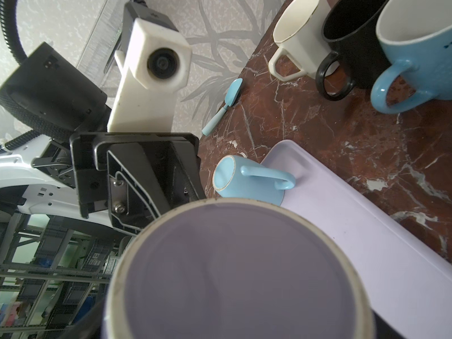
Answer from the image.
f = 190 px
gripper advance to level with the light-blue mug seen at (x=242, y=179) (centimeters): 18.7
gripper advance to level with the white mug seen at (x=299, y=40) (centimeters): 27.8
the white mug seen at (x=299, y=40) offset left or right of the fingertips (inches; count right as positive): +4.3
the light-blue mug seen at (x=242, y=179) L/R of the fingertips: right
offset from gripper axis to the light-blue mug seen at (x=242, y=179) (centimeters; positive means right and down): [+2.3, +5.1]
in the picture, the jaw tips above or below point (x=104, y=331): above
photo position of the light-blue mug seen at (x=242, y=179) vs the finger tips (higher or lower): higher
